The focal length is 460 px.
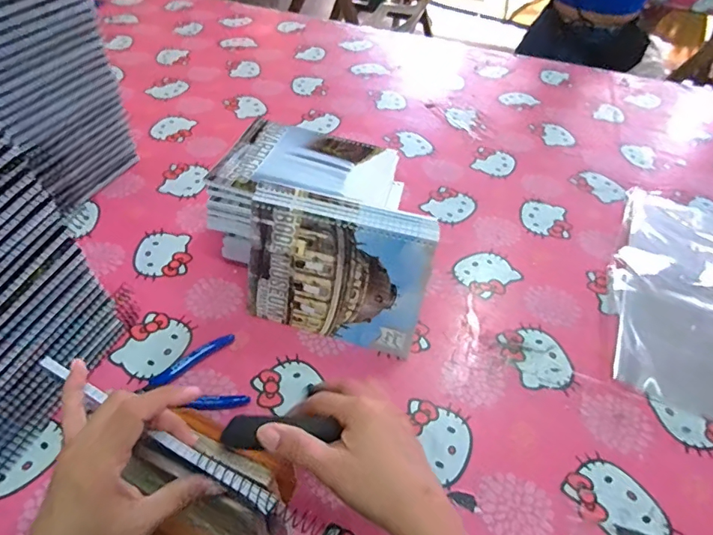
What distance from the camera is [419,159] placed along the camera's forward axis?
796mm

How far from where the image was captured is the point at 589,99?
0.990m

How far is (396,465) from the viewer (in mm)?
296

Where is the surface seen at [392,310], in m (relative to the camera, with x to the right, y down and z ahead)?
(0.039, 0.047, 0.510)

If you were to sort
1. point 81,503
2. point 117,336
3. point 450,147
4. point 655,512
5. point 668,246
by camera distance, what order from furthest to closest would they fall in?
point 450,147, point 668,246, point 117,336, point 655,512, point 81,503

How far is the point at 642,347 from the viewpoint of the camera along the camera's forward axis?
21.88 inches

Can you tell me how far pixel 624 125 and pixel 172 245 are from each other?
852 mm

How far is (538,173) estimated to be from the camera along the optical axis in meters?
0.786

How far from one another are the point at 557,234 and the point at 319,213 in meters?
0.393

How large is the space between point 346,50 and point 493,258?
683mm

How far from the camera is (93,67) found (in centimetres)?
60.5

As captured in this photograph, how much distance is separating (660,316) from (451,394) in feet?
0.962

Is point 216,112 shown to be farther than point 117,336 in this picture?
Yes

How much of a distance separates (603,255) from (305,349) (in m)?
0.434

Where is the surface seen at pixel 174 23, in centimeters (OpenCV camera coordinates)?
(-44.7, -59.6, 111.7)

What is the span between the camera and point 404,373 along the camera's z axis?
1.679 ft

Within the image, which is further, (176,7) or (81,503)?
(176,7)

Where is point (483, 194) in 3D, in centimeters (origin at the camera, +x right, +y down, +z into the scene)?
(20.1, -11.6, 74.3)

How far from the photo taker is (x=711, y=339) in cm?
56.4

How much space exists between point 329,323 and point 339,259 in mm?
82

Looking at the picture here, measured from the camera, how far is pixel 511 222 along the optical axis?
2.292 feet

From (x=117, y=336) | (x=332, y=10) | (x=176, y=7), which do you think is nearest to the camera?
(x=117, y=336)

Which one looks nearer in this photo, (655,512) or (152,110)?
(655,512)
